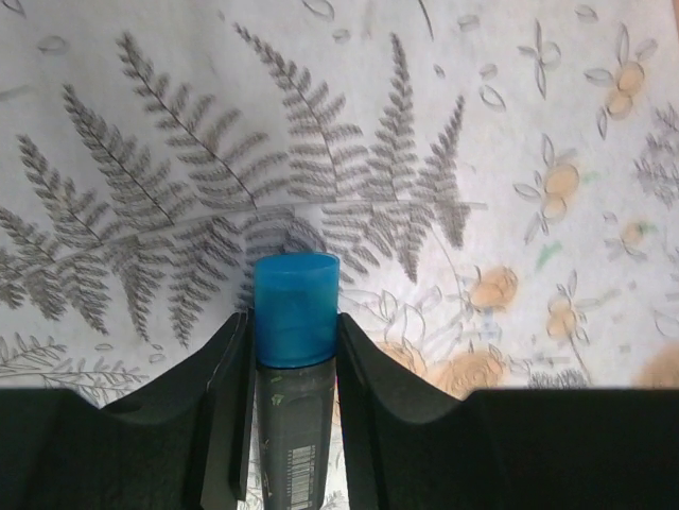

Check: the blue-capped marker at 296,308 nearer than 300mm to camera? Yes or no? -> Yes.
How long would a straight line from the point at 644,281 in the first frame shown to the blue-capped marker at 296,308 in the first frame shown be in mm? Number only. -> 147
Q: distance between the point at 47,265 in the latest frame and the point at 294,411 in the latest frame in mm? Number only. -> 86
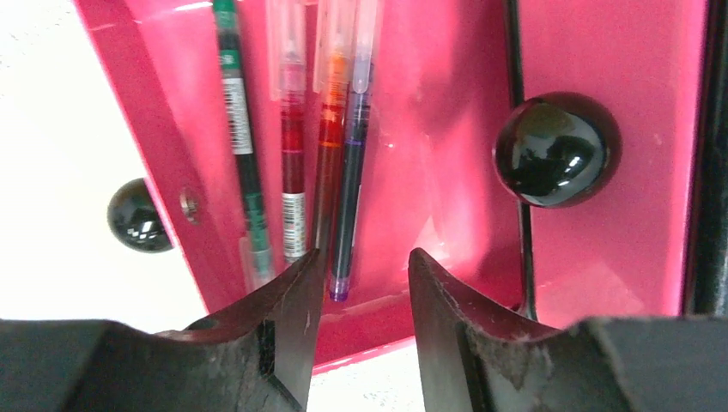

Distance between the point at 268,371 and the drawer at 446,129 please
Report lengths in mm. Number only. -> 136
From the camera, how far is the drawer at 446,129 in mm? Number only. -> 173
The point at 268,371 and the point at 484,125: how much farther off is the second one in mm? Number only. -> 104
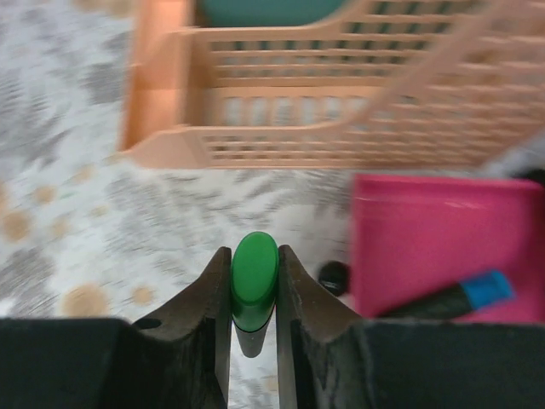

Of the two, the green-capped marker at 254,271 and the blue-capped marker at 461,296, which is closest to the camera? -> green-capped marker
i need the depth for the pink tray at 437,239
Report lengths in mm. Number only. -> 323
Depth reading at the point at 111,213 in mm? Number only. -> 338
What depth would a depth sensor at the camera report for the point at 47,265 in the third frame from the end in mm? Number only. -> 124
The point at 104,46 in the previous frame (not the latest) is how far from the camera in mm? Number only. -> 111
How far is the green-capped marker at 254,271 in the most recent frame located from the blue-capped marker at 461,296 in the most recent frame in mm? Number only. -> 238
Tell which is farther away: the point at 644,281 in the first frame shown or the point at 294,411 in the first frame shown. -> point at 644,281 in the first frame shown
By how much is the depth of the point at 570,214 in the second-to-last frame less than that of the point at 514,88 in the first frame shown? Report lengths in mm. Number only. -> 28
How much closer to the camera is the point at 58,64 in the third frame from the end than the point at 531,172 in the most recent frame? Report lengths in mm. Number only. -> 196
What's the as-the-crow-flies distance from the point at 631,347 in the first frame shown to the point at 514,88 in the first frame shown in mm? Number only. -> 131
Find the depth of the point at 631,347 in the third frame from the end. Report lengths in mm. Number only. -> 205
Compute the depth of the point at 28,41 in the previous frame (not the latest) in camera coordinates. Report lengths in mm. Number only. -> 173
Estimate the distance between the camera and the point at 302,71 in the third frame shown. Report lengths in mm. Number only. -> 334
